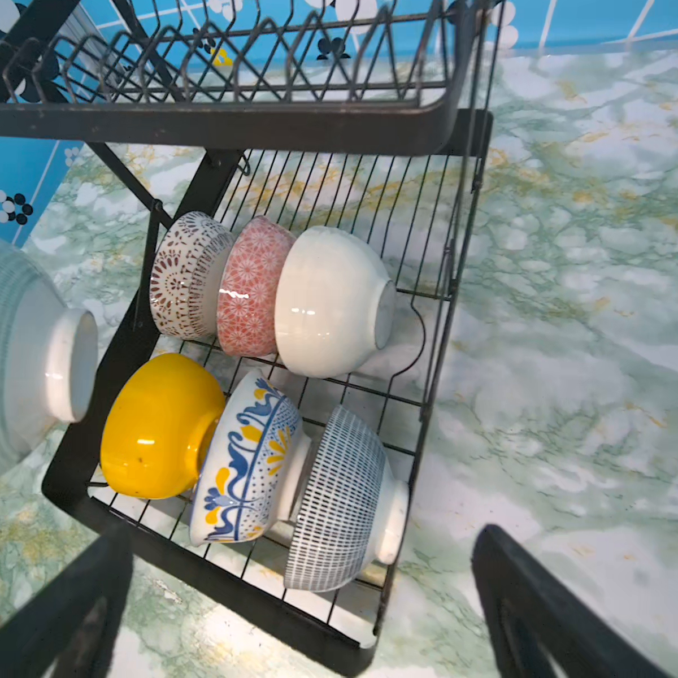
> Horizontally in the photo, is the path from the yellow bowl located at <170, 401> to the cream bowl located at <336, 290> to the right or to the left?
right
> Which vertical direction in the image is the cream bowl located at <336, 290> from the yellow bowl located at <170, 401>? Answer up or down.
up
